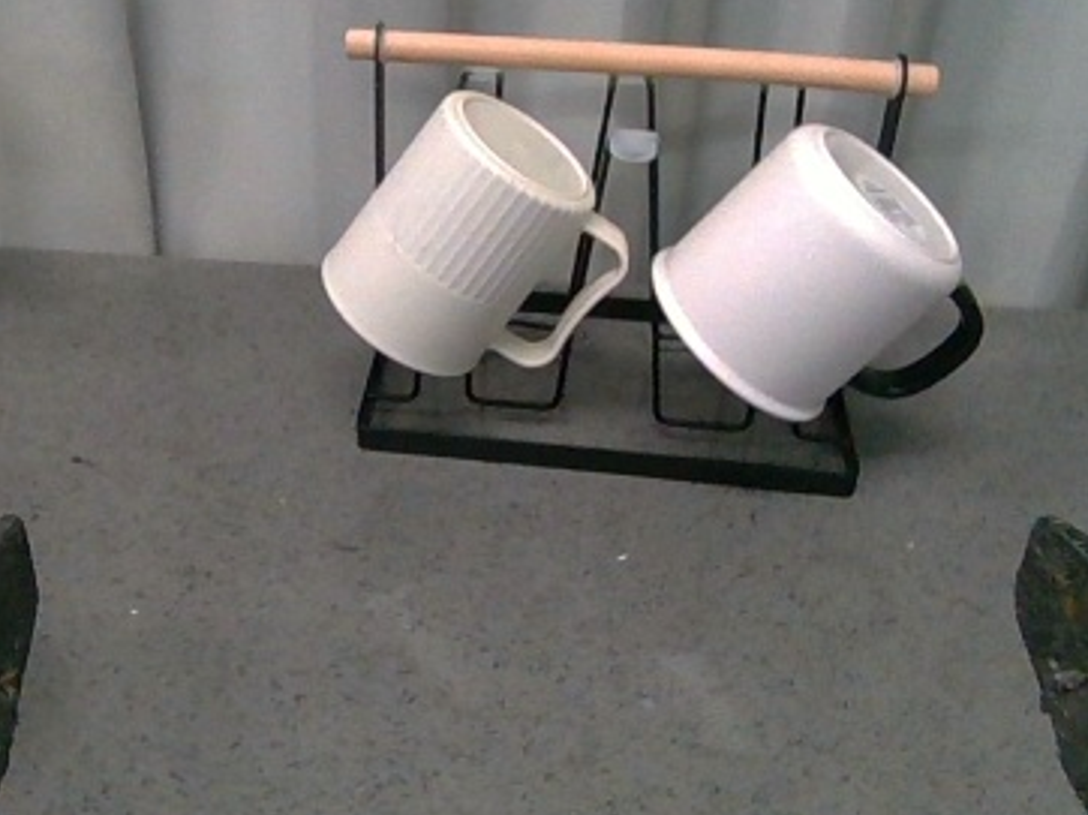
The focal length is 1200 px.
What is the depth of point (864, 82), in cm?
48.6
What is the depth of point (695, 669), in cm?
44.5
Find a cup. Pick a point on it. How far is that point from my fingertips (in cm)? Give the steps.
Where the fingertips would meet: pixel (498, 548), depth ≈ 10.0 cm
Cup: pixel (485, 202), depth ≈ 46.6 cm
Forward = object depth - fingertip depth = 46.6 - 10.0 = 36.6 cm
Right of the fingertips ≈ 2.3 cm
Down from the fingertips ≈ -5.2 cm
Straight-line distance = √(forward² + right² + down²) = √(36.6² + 2.3² + (-5.2)²) = 37.0 cm
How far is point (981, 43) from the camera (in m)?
0.628
